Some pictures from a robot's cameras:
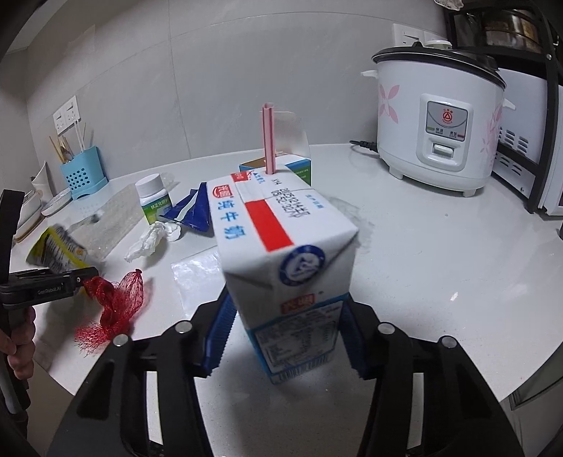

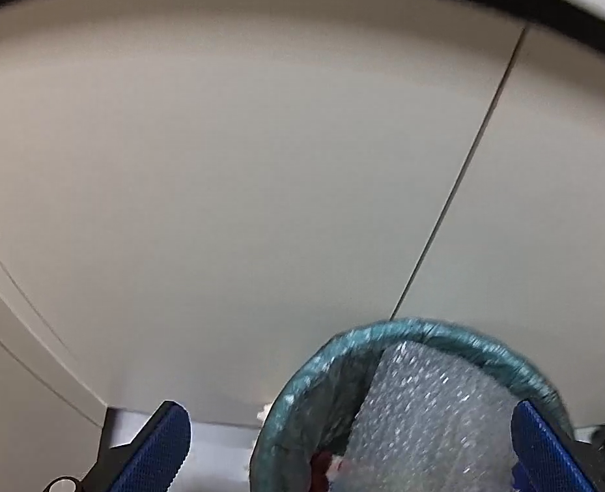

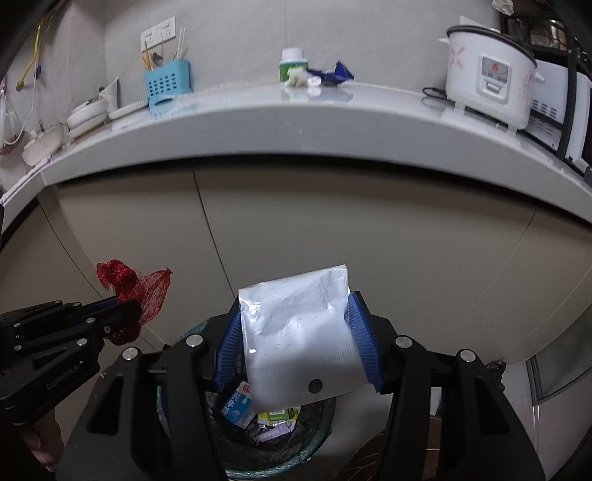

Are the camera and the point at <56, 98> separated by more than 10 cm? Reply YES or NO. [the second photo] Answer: YES
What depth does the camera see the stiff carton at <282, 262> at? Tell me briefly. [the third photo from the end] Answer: Somewhere near 6.2 cm.
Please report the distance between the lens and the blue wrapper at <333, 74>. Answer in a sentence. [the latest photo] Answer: It's 28.2 cm away.
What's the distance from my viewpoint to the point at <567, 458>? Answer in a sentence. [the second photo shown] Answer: The depth is 6.6 cm.
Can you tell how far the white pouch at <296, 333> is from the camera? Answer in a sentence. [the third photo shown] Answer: It's about 10.6 cm away.
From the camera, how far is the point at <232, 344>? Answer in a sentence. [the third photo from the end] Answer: That's 14.1 cm.
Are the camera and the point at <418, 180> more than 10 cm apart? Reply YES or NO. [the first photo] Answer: YES
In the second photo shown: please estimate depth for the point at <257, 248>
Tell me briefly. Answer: About 28.6 cm.
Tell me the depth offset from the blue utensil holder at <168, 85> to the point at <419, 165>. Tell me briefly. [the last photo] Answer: Approximately -35.4 cm.
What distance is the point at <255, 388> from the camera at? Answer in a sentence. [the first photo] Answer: The depth is 11.3 cm.
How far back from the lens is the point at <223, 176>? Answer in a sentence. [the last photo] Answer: It's roughly 20.3 cm from the lens.
